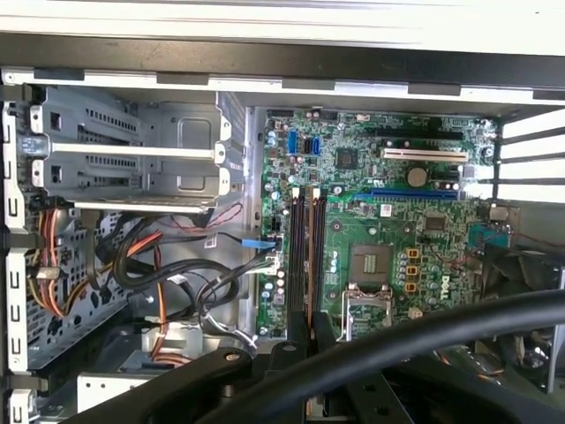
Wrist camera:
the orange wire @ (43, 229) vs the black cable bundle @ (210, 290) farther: The black cable bundle
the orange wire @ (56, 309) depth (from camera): 243mm
